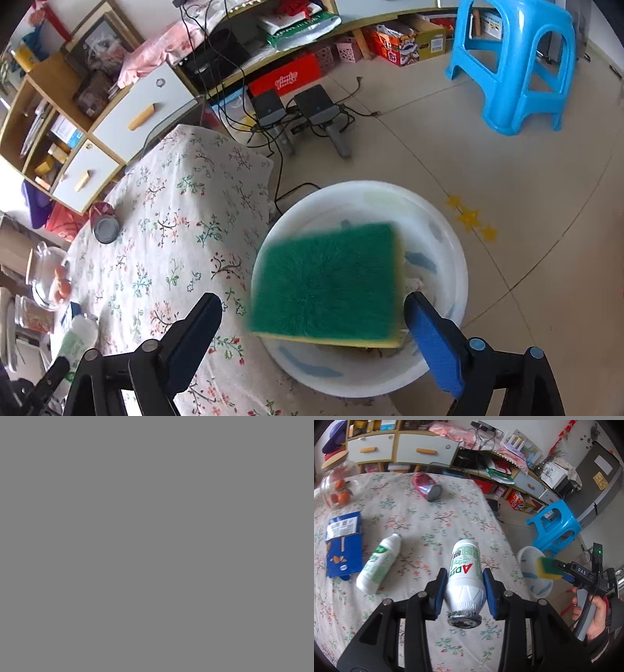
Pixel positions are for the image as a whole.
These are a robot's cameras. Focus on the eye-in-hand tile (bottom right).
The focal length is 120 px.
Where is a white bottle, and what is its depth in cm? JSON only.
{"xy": [465, 575], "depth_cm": 9.4}
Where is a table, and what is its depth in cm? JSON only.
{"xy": [422, 521], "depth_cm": 24.8}
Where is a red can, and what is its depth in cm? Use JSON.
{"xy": [426, 486], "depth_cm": 25.1}
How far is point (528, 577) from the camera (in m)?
0.445
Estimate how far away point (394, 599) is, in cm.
15.1
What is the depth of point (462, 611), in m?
0.070
